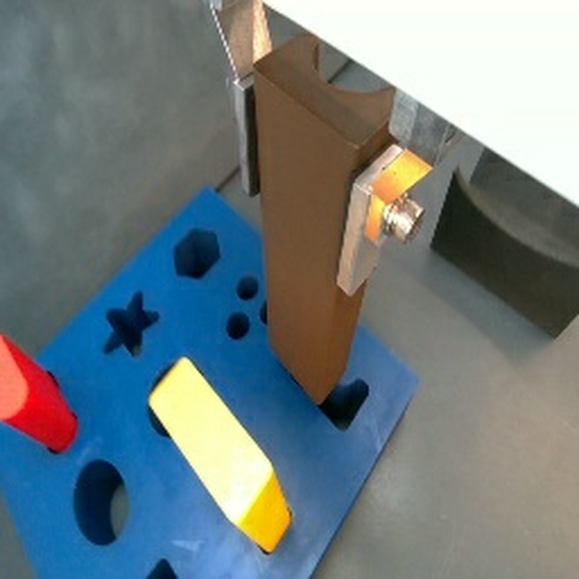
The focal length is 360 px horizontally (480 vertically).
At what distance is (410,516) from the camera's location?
252mm

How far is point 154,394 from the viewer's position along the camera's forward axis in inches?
5.71

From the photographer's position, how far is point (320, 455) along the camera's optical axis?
227mm

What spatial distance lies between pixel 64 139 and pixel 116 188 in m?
0.053

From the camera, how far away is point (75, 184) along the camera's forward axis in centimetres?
32.8

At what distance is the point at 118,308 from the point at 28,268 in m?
0.101

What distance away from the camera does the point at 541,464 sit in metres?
0.258

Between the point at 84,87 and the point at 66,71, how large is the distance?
1.6cm

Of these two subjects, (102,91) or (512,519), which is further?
(102,91)

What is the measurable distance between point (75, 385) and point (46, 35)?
0.237 m

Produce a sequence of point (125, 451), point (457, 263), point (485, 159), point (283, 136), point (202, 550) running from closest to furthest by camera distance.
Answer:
point (283, 136), point (202, 550), point (125, 451), point (457, 263), point (485, 159)

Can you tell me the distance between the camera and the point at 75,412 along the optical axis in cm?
25.3

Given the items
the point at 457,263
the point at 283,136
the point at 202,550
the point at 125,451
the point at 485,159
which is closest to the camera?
the point at 283,136

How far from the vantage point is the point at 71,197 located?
0.327 m

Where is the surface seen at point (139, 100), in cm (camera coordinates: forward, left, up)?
(35.2, 14.4, 14.4)

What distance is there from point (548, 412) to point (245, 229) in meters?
0.267

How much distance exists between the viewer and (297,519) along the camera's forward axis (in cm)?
21.2

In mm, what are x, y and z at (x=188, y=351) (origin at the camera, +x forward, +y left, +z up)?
(265, 70, -34)

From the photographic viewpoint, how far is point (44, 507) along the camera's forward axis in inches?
8.96

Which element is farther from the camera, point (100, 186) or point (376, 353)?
point (100, 186)

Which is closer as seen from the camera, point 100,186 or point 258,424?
point 258,424

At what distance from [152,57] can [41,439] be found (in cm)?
28.2

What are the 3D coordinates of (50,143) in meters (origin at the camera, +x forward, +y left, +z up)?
(0.317, 0.210, 0.101)
